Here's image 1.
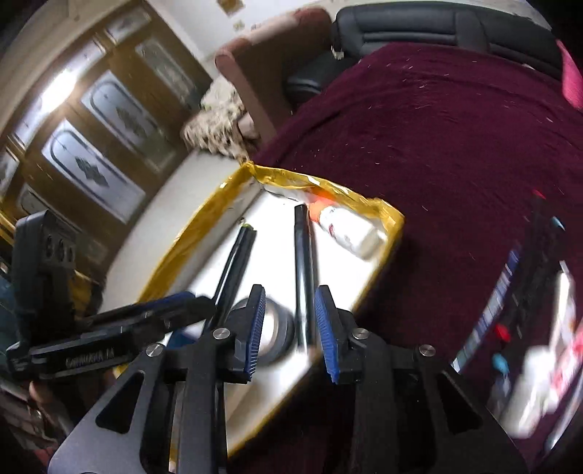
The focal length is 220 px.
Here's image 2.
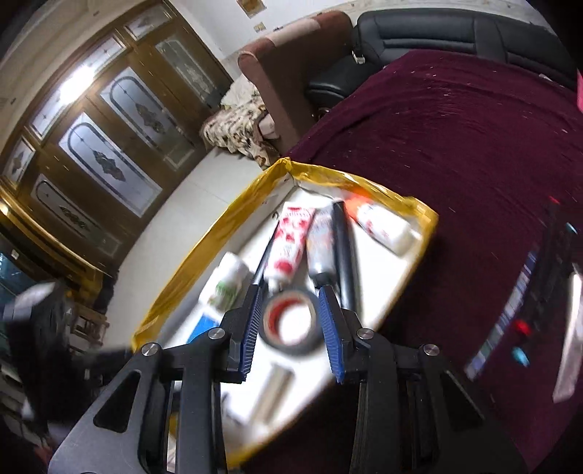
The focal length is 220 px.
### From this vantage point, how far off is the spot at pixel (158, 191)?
254.0 centimetres.

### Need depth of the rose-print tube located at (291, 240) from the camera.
20.6 centimetres.

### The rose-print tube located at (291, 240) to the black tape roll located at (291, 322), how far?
7.3 centimetres.

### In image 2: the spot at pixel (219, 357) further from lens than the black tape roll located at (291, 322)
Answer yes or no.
No.

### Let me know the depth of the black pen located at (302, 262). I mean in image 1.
18.3 centimetres.

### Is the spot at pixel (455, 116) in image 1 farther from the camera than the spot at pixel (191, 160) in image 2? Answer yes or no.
No.

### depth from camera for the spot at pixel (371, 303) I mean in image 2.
16.3 centimetres.

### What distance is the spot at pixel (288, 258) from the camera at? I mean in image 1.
20.6 centimetres.

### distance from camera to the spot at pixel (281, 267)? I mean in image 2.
18.9 centimetres.

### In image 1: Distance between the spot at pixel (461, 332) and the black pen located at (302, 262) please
14.0 centimetres.

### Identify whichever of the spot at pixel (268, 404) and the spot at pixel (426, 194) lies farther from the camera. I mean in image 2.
The spot at pixel (426, 194).

